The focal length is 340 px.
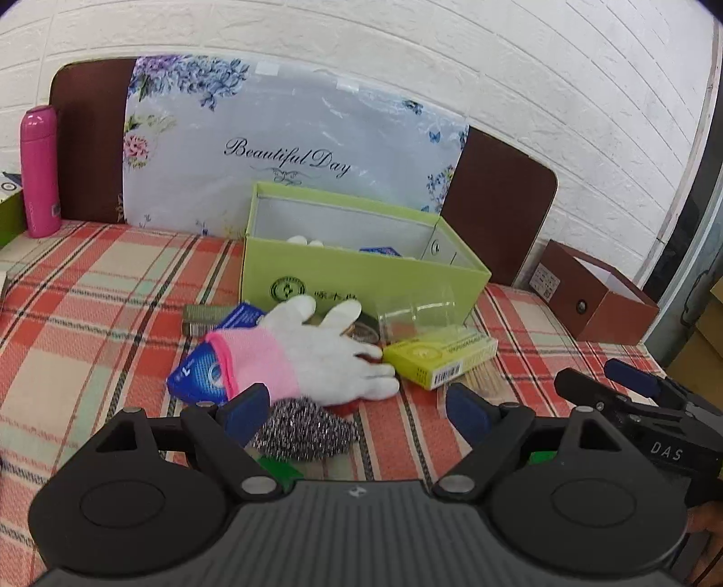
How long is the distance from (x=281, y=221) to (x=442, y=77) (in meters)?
0.32

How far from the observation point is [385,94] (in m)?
0.39

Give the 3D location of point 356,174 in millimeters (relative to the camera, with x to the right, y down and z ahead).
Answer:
(0, -183, 441)

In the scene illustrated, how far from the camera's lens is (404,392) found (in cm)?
31.4

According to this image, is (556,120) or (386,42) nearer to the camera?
(386,42)

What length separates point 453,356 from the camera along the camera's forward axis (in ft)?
1.04

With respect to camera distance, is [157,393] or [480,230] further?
[480,230]

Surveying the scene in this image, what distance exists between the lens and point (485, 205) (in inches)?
19.71

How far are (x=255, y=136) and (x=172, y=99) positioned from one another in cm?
13.2

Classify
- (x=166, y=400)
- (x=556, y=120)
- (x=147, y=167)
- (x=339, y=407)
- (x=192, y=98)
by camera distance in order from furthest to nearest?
(x=556, y=120) → (x=147, y=167) → (x=192, y=98) → (x=339, y=407) → (x=166, y=400)

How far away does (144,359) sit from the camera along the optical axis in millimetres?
251

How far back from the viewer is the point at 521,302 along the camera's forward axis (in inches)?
21.23

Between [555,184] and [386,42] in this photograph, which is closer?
[386,42]

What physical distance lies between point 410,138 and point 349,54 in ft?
0.48

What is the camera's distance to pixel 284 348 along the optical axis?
25.7cm

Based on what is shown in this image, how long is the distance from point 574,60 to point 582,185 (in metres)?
0.25

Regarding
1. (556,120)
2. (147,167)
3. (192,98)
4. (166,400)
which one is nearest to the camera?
(166,400)

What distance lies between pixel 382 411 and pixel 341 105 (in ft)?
1.21

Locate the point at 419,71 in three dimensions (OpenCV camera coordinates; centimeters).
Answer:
(8.8, -32.9, 38.3)

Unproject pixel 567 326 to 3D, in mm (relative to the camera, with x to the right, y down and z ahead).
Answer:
(377, 36, 516)

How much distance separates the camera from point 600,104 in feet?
1.38

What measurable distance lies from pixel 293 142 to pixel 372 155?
110mm

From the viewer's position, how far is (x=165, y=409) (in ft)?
0.73
